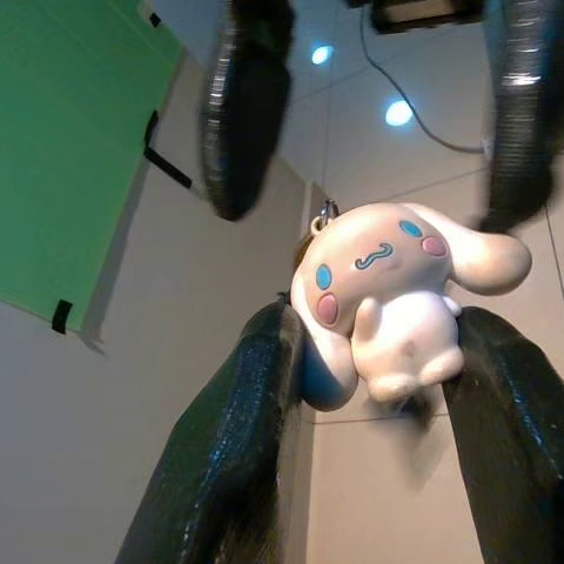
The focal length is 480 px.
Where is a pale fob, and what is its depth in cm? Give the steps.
Pixel: (373, 304)
Edge pixels: (299, 315), (520, 282)
Size in the image = √((520 − 299)² + (315 − 282)²) = 223 px
Physical size ≈ 4.6 cm
Distance from the camera = focal length × physical size / size in the image = 480 × 4.6 / 223 = 9.9 cm
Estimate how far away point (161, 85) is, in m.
0.83
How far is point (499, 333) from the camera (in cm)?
8.4
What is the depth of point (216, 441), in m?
0.06
